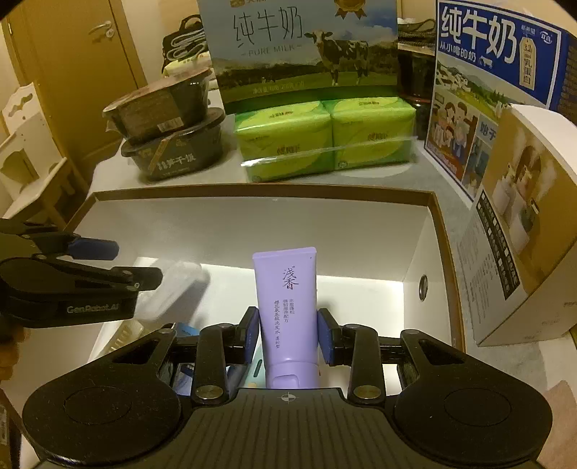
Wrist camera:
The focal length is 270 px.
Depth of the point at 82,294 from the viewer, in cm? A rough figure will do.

About 10 centimetres

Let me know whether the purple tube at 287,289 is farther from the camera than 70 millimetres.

Yep

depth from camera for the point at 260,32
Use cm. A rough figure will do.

About 27 centimetres

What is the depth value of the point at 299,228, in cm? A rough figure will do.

About 23 centimetres

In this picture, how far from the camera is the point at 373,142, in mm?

About 356 millimetres

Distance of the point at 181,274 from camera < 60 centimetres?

Yep

